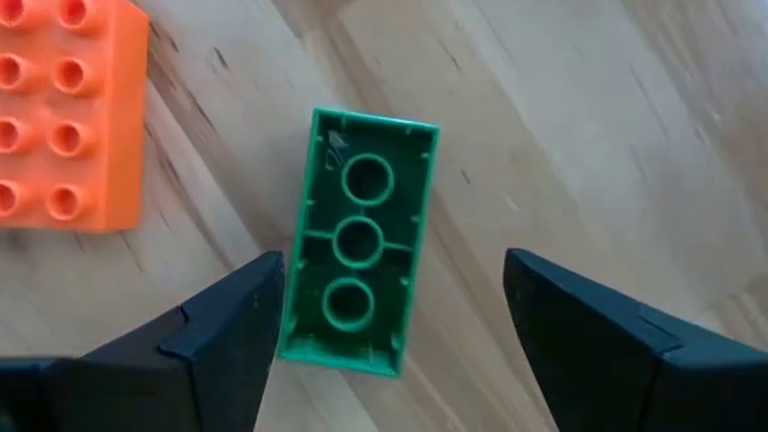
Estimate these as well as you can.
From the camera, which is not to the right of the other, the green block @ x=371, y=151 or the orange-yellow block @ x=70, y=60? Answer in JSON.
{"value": "the orange-yellow block"}
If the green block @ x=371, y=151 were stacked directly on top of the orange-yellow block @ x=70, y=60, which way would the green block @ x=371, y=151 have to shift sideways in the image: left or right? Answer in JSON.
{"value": "left"}
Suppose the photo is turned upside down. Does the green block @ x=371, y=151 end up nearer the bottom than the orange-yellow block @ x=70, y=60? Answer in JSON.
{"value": "no"}
